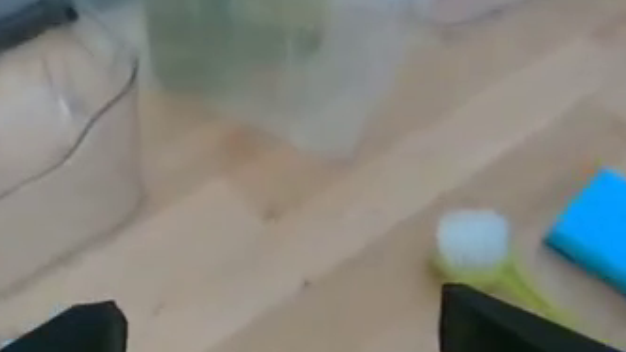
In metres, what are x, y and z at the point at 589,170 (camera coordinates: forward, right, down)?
(0.420, 0.174, -0.003)

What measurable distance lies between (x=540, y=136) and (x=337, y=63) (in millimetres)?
174

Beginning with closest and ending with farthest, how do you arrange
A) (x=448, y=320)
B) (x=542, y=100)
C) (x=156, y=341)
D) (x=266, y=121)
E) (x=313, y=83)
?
(x=448, y=320) → (x=156, y=341) → (x=313, y=83) → (x=266, y=121) → (x=542, y=100)

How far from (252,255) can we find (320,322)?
0.188 ft

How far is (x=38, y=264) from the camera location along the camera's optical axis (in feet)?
1.127

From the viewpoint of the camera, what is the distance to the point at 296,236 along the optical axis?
372 mm

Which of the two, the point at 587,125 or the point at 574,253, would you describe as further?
the point at 587,125

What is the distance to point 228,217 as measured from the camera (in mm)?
376

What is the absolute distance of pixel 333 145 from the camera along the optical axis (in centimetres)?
40.3

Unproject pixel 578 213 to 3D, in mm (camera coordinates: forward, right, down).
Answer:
(377, 151, 22)

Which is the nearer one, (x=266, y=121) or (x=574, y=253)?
(x=574, y=253)

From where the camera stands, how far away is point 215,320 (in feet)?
1.093

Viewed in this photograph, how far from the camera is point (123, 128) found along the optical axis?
0.416m

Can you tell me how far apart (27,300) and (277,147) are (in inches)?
7.35

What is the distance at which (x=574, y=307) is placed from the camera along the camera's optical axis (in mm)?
357

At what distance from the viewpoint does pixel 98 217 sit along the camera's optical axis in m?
0.367

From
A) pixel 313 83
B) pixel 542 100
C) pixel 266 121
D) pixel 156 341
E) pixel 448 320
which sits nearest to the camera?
pixel 448 320

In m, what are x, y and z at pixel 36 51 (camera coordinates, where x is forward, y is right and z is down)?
(0.456, -0.217, -0.098)

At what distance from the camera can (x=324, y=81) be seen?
1.168 feet

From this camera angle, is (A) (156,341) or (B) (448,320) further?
(A) (156,341)

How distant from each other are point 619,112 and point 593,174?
65 millimetres

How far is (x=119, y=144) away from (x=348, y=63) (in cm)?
17.2

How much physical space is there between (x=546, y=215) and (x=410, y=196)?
3.18 inches
